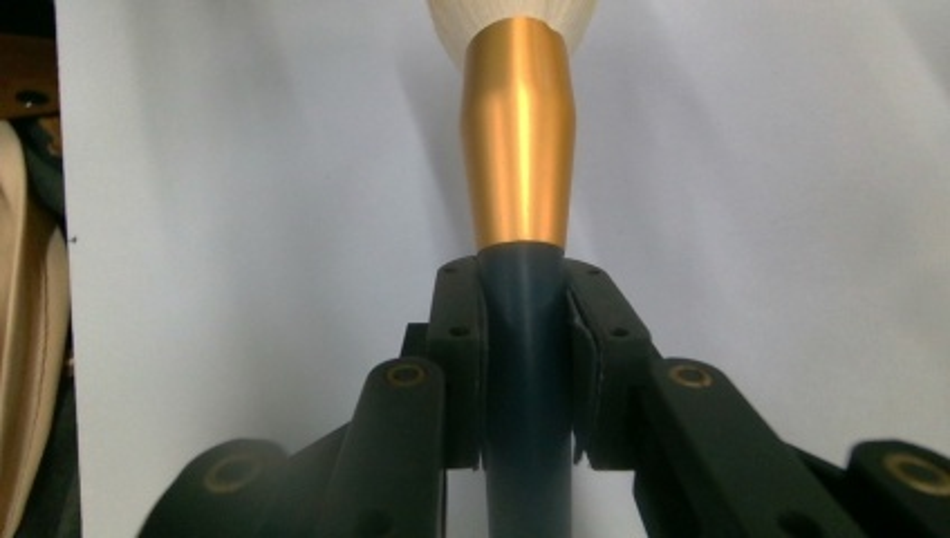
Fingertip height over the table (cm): 3.6
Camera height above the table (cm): 14.8
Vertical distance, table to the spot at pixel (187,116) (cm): 0.0
